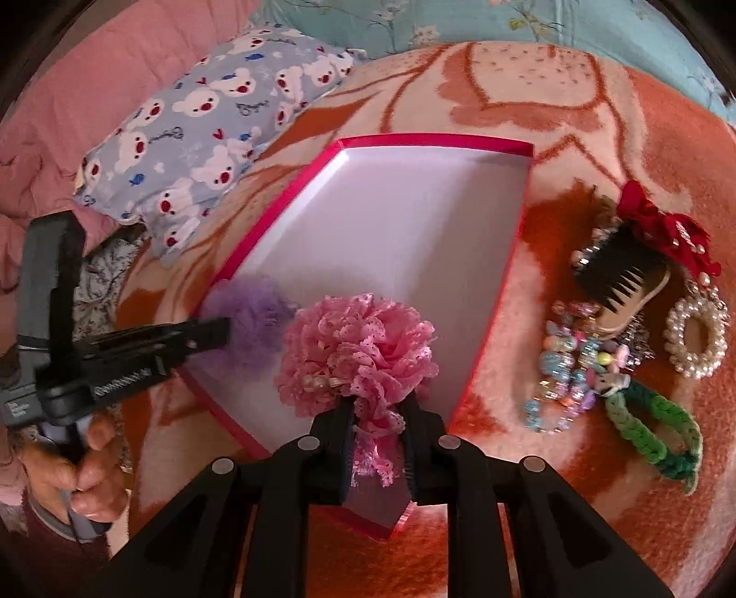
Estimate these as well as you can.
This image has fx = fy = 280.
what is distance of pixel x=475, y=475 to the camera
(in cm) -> 6.1
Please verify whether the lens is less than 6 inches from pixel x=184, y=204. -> No
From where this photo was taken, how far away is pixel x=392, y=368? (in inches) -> 4.4
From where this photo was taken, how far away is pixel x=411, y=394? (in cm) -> 10.7
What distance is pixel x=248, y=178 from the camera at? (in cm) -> 37.3
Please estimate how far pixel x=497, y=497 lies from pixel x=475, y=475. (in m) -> 0.015
